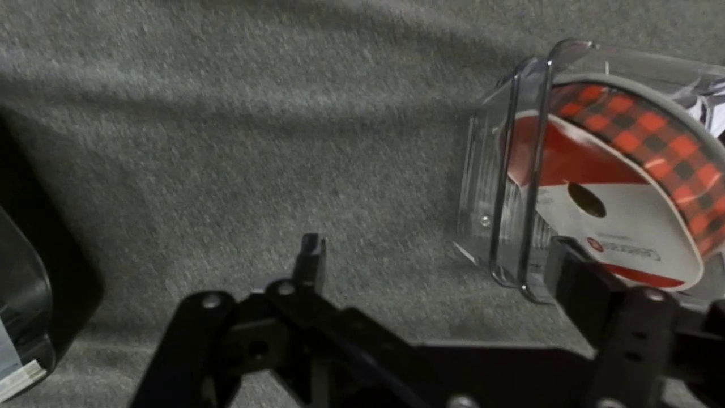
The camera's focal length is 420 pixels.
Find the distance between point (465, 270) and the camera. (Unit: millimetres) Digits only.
263
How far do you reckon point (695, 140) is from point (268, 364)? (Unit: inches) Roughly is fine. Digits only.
6
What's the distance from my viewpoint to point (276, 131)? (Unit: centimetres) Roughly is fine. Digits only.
24
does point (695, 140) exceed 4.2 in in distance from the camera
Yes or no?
yes
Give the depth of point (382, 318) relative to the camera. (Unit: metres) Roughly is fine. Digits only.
0.26
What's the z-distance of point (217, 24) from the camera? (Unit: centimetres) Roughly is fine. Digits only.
23
